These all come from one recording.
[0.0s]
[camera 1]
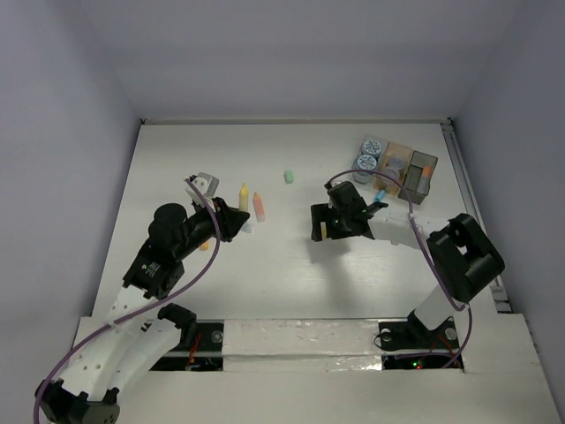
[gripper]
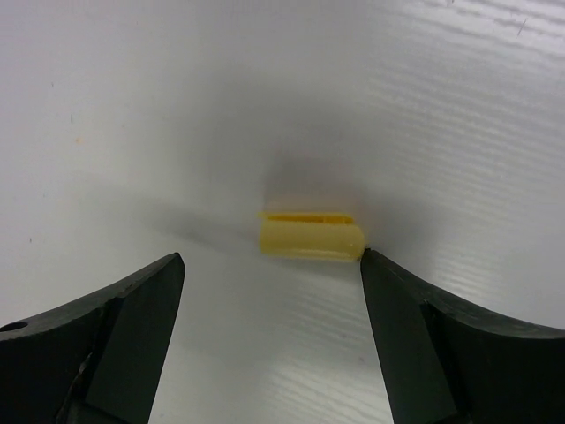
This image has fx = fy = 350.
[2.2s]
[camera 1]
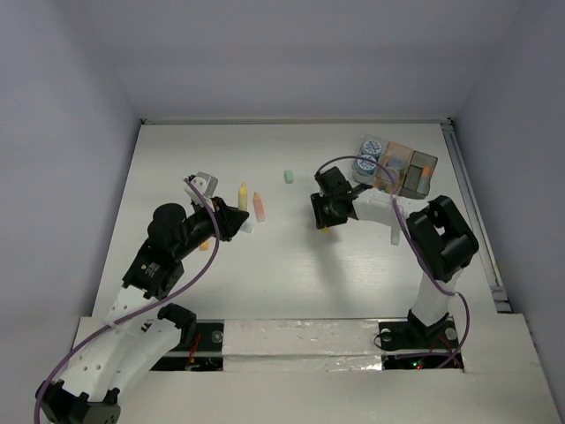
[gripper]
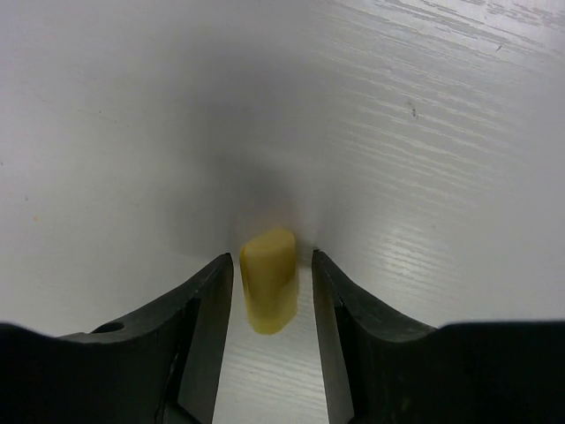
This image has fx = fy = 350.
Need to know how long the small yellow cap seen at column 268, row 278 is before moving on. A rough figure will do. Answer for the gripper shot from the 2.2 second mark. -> The true length of the small yellow cap seen at column 268, row 278, not its pixel size, is 5 cm.
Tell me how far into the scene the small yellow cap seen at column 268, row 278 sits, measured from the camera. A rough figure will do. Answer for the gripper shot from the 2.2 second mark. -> The z-distance from the camera to the small yellow cap seen at column 268, row 278 is 14 cm.
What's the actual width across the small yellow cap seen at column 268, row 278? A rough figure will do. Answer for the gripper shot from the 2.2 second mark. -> The estimated width of the small yellow cap seen at column 268, row 278 is 2 cm.
